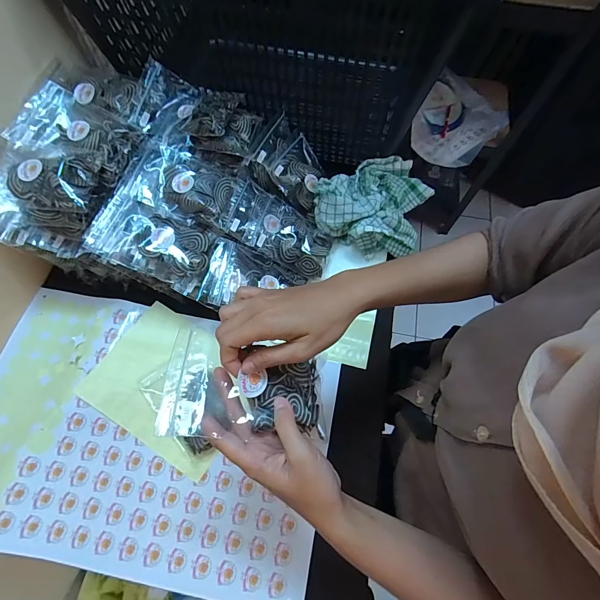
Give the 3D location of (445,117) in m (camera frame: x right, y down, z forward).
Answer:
(0.465, -0.584, 1.095)

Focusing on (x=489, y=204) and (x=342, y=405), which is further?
(x=489, y=204)

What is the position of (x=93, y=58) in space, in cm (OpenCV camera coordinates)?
(-32.4, -37.9, 53.8)

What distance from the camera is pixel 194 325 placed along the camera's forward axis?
516mm

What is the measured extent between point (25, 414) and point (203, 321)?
10.17 inches

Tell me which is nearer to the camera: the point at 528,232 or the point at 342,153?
the point at 528,232

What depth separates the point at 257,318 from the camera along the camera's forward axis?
0.870ft

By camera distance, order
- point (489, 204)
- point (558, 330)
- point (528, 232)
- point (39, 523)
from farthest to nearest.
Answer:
1. point (489, 204)
2. point (39, 523)
3. point (528, 232)
4. point (558, 330)

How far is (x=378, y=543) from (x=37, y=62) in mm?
696

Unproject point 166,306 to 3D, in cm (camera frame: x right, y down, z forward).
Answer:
(-20.4, 1.0, 52.3)

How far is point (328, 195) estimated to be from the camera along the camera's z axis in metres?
0.52

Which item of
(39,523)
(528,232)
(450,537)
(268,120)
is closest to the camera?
(528,232)

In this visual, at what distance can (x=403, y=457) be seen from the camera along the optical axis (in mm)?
430

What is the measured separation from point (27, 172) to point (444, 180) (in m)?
1.44

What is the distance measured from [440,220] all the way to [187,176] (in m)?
1.33

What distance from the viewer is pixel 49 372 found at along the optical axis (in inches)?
18.94

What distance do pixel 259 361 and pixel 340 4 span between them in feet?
1.25

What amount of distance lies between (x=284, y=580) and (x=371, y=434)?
0.22 meters

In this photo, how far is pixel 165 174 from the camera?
0.47 metres

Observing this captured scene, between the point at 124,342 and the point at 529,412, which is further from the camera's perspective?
the point at 124,342

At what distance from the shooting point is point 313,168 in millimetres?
566

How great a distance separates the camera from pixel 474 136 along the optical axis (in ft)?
3.50

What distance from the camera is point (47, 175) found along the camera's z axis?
1.319ft
